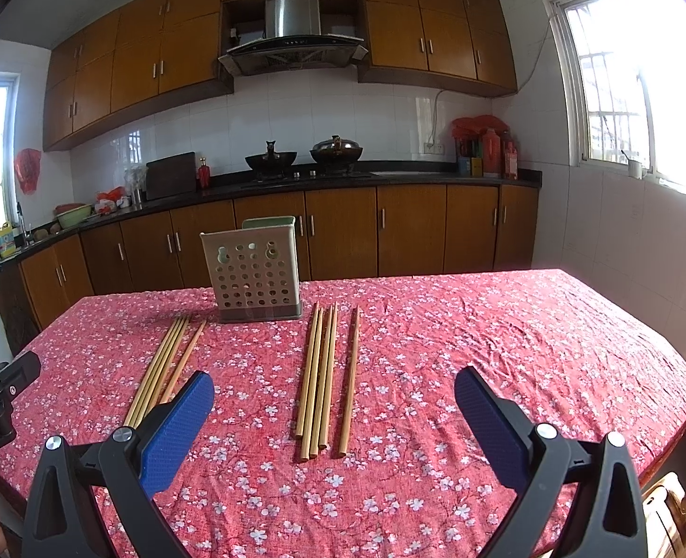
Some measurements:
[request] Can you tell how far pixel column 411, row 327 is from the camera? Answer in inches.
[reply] Pixel column 411, row 327 sits about 15.8 inches away.
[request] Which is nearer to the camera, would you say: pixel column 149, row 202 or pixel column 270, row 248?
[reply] I'd say pixel column 270, row 248.
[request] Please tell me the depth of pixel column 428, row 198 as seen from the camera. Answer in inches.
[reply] 61.2 inches, roughly.
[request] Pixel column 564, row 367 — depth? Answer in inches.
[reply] Looks like 10.9 inches.
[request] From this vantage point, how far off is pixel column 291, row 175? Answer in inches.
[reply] The camera is 64.9 inches from pixel column 291, row 175.
